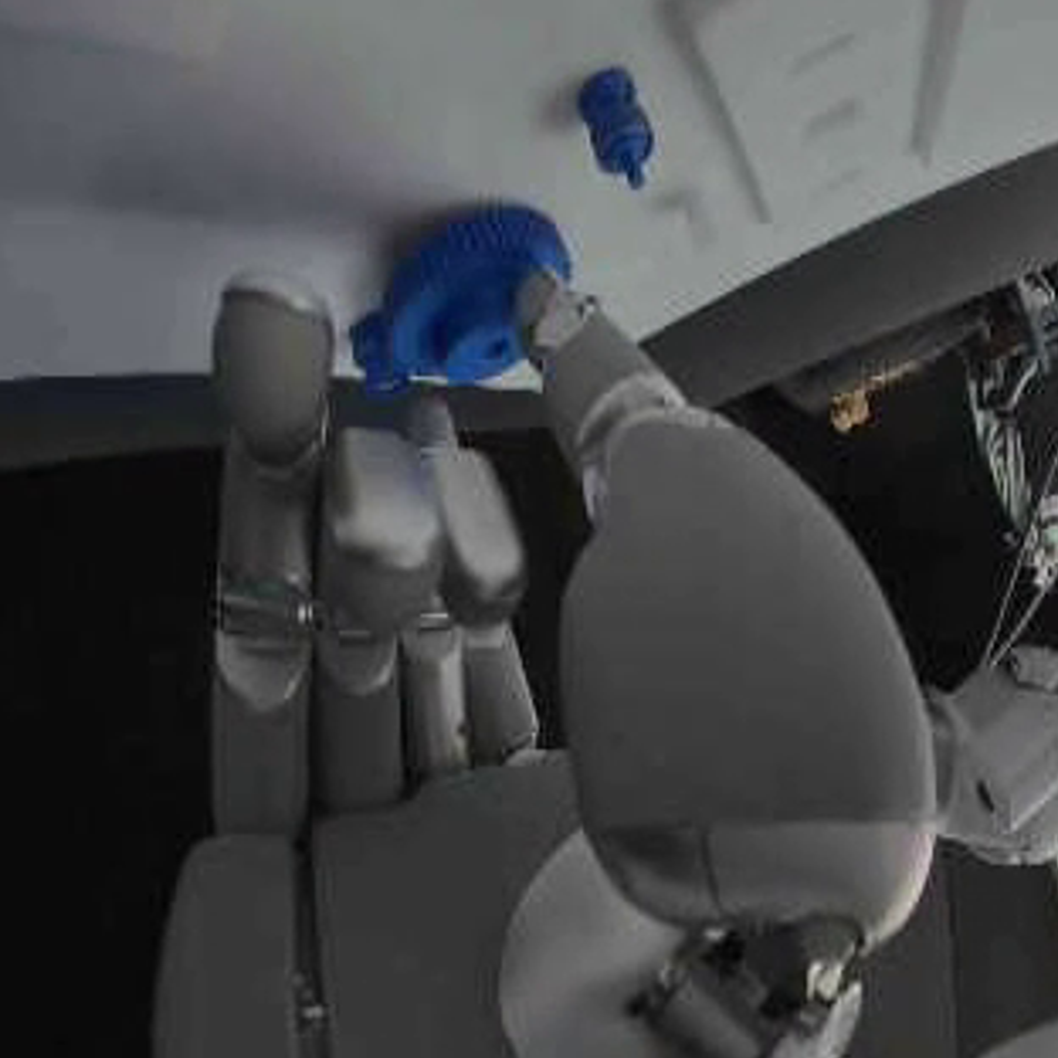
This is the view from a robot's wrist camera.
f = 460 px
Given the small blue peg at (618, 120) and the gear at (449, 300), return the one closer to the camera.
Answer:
the small blue peg
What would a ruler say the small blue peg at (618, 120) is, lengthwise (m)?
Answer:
0.023 m
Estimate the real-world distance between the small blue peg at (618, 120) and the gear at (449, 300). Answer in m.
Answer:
0.062 m
